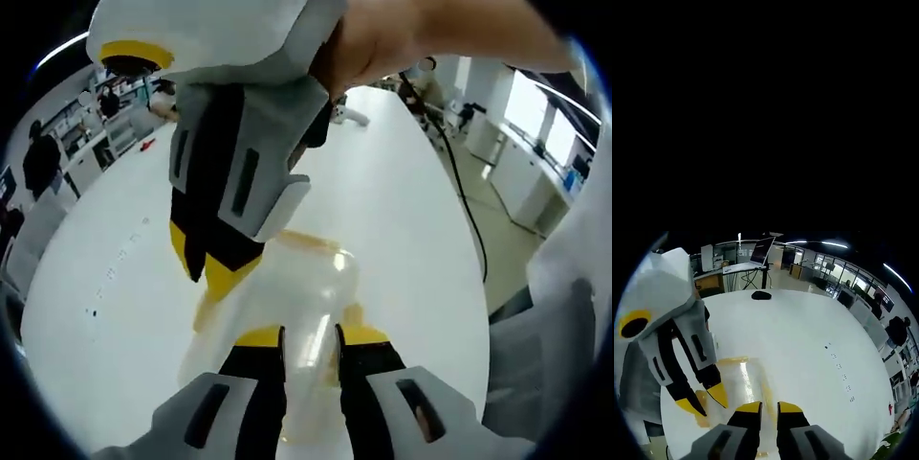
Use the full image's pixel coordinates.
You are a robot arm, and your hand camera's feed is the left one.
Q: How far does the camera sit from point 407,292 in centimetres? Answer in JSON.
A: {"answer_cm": 22.9}
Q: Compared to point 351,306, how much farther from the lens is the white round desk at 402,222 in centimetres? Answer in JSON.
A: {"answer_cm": 9.1}
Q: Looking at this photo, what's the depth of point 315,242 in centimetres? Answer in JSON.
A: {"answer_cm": 27.7}
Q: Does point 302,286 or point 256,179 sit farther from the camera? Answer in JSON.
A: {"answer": "point 302,286"}
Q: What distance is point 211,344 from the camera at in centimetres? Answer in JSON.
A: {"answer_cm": 17.9}
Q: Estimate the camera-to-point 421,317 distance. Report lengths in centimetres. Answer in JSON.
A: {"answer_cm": 20.6}
